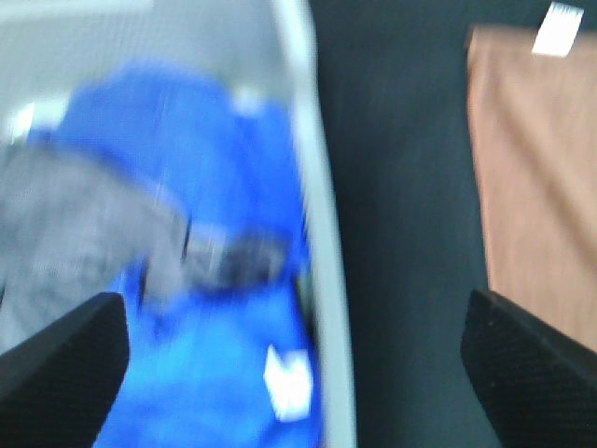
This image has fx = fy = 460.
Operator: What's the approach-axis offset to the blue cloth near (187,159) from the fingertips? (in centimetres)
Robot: 18.7 cm
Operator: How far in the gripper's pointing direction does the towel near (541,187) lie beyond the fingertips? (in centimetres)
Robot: 24.4 cm
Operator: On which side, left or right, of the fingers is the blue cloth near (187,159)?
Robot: left
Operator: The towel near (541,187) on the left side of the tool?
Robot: no
